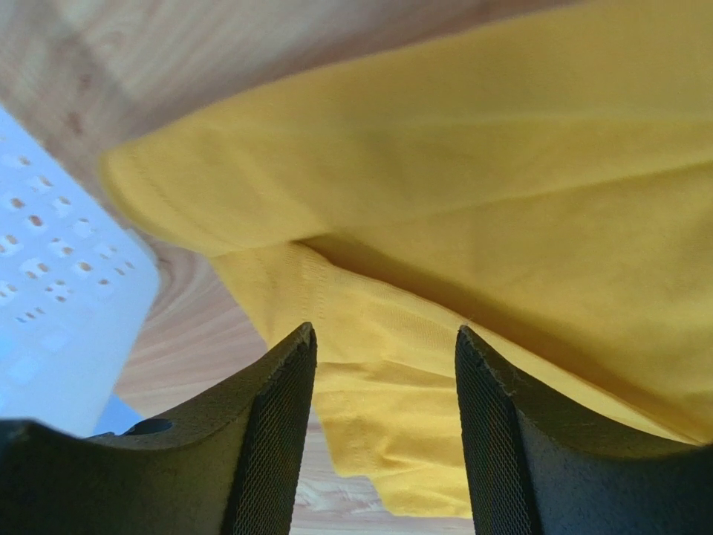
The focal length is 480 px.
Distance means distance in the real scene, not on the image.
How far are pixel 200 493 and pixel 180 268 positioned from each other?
17.9 cm

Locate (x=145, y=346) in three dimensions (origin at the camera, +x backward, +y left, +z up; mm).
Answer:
(-286, 122, -46)

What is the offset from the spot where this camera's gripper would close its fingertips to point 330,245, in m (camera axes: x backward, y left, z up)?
(-0.033, 0.018, 0.029)

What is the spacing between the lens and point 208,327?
24.9 cm

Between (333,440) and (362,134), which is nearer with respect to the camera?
(362,134)

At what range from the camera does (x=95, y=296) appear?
0.626ft

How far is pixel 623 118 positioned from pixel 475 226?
0.054m

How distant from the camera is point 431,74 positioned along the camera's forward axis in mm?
124

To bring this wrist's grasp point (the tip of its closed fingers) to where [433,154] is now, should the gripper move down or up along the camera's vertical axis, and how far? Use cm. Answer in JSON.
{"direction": "up", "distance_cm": 5.4}

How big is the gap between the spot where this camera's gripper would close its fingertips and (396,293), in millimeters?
33

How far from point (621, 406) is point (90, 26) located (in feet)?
0.736

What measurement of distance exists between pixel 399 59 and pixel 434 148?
26 mm

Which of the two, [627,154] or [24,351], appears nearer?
[627,154]

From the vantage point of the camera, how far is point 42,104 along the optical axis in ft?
0.620

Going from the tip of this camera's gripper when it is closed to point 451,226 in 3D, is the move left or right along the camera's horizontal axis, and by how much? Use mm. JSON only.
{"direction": "right", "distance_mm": 23}

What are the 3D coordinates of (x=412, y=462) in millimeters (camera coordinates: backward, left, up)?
(-251, -30, -102)

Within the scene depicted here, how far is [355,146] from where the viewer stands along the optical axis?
14.7 centimetres

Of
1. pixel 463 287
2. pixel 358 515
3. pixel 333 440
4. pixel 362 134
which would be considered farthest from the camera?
pixel 358 515

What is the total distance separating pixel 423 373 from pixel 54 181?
6.55 inches

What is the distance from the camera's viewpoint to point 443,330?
0.600ft

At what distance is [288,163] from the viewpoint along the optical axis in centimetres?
15.9

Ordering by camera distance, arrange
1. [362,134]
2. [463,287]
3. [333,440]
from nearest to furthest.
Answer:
[362,134] → [463,287] → [333,440]

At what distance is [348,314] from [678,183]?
12.3 cm

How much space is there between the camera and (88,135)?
191mm

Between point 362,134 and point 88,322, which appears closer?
point 362,134

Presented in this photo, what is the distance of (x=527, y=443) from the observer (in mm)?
68

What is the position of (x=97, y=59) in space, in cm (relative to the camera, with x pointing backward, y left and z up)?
(-16.6, 8.6, 7.0)
